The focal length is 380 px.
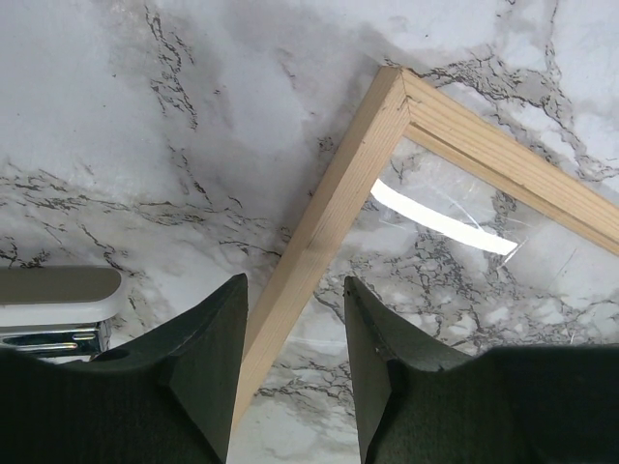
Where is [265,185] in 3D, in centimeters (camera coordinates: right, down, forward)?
(-2.1, -2.3, 16.6)

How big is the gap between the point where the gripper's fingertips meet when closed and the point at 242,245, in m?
0.040

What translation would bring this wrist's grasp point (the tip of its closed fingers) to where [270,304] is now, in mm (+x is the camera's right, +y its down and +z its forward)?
(-13, 13, 30)

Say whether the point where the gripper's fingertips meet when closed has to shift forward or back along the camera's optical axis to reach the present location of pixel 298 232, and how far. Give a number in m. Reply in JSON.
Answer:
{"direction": "forward", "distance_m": 0.026}

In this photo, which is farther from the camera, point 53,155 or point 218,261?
point 218,261

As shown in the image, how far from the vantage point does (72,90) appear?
0.135 meters

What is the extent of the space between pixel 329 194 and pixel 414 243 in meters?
0.063

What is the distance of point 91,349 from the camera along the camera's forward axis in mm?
156

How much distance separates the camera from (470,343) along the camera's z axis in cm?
24.2

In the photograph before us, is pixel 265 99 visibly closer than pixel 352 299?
No

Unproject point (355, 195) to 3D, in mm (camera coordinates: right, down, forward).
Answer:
(18, -17, 161)

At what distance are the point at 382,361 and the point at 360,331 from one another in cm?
2.9

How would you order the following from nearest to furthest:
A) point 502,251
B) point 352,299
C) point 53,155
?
point 352,299 → point 53,155 → point 502,251

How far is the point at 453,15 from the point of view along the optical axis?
0.154m

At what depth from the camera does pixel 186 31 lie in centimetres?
13.5

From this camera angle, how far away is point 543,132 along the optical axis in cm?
18.7

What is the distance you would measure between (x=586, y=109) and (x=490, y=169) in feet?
0.193

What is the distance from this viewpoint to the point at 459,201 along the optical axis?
0.634 feet

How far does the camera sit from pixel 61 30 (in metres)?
0.127

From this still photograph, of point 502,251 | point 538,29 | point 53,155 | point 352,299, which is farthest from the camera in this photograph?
point 502,251

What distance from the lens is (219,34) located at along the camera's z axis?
13.8 cm

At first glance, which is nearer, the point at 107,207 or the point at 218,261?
the point at 107,207

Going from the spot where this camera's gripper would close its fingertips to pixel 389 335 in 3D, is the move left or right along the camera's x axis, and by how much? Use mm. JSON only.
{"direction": "right", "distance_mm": 24}

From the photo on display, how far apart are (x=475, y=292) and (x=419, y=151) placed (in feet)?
0.322

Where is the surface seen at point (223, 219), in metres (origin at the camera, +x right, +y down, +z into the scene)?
(-0.040, -0.007, 0.169)

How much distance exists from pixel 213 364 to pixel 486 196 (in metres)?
0.162

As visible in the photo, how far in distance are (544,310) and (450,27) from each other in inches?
7.36
